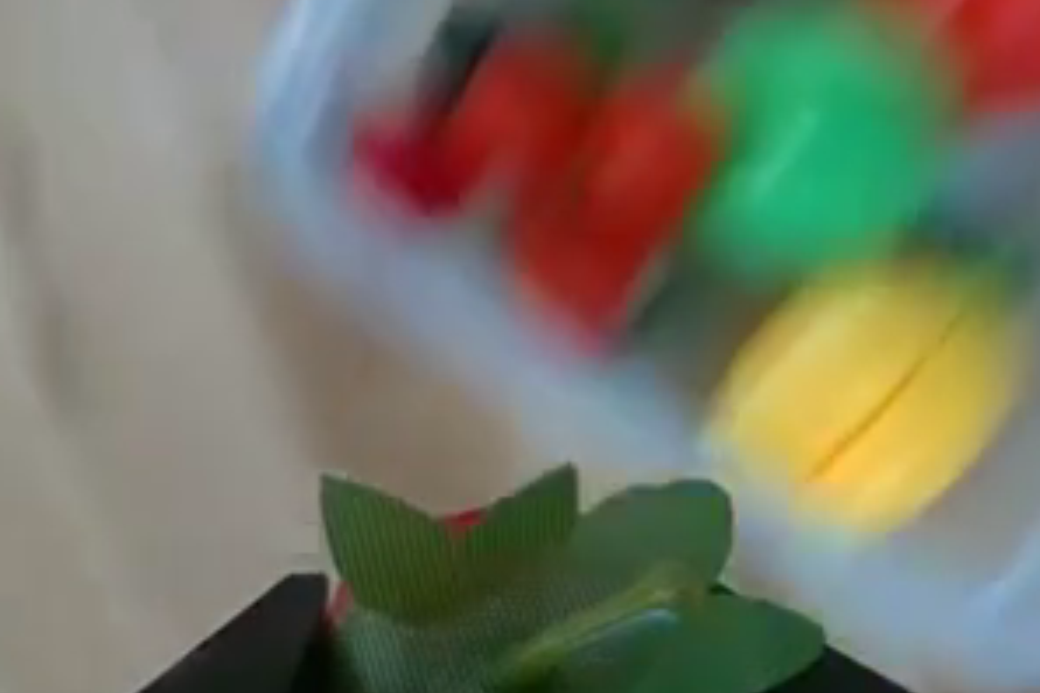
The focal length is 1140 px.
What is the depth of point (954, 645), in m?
0.26
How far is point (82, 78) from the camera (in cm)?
22.8
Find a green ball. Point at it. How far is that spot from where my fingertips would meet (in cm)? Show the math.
Where the fingertips would meet: at (517, 636), depth ≈ 11.0 cm
Green ball: at (828, 82), depth ≈ 20.2 cm
Forward = object depth - fingertip depth = 20.2 - 11.0 = 9.2 cm
Right of the fingertips ≈ 6.4 cm
Down from the fingertips ≈ -8.3 cm
Total distance = √(forward² + right² + down²) = √(9.2² + 6.4² + (-8.3)²) = 13.9 cm
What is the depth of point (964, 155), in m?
0.25
